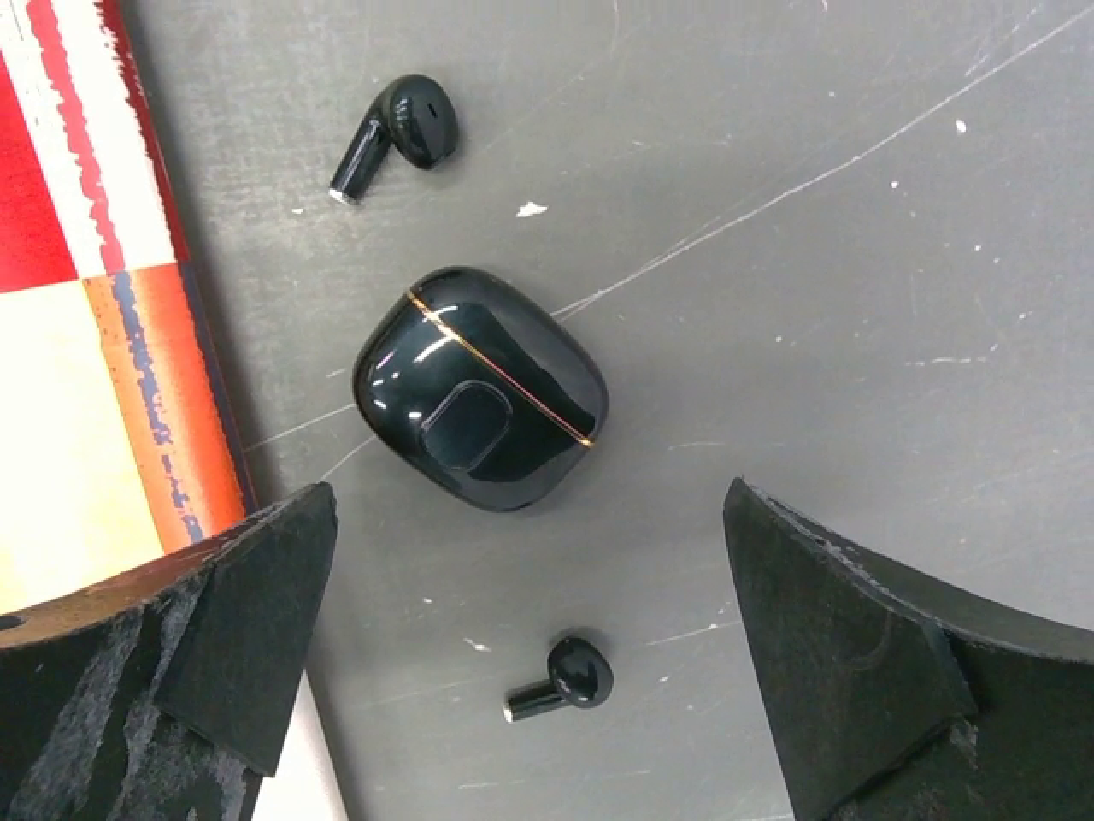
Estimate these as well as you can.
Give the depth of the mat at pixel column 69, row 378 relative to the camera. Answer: 14.3 centimeters
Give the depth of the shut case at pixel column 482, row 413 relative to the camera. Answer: 14.2 centimeters
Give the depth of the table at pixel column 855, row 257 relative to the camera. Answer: 16.6 centimeters
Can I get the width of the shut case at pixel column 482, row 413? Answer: 5.2 centimeters
